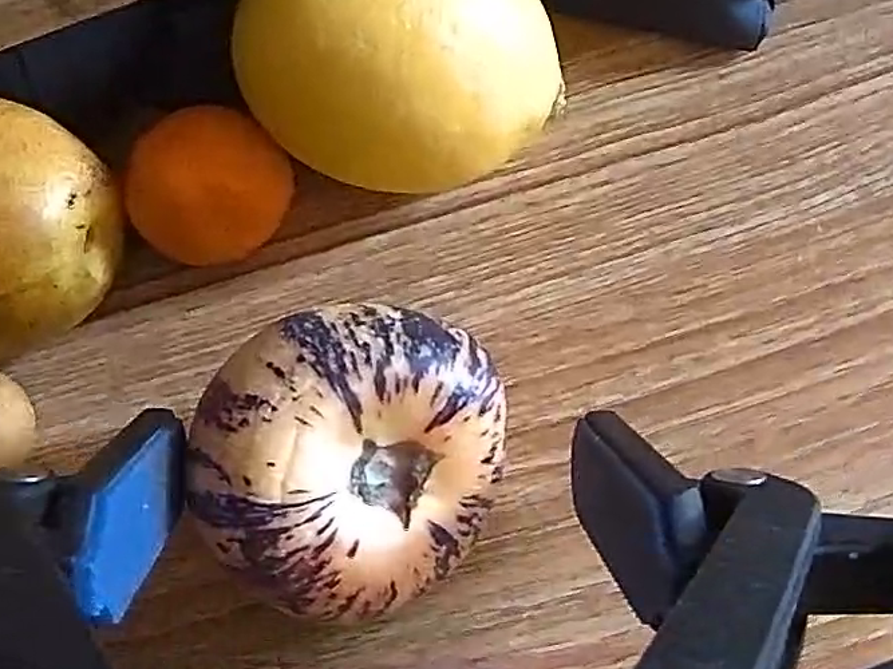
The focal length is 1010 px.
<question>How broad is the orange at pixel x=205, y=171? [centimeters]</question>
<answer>Just about 3.2 cm.</answer>
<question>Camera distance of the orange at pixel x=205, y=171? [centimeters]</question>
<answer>19.2 cm or so.</answer>
